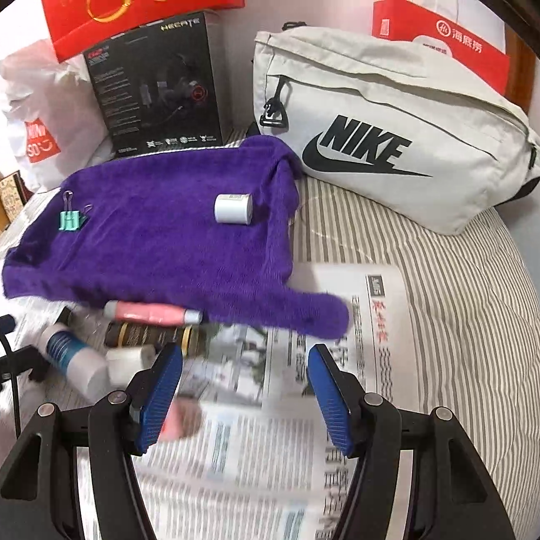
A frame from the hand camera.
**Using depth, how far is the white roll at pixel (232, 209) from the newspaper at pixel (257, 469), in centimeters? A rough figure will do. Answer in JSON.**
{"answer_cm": 21}

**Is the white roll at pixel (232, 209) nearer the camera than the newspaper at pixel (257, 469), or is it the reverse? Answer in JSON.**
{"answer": "newspaper"}

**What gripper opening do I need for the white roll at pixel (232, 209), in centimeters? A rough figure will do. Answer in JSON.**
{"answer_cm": 4}

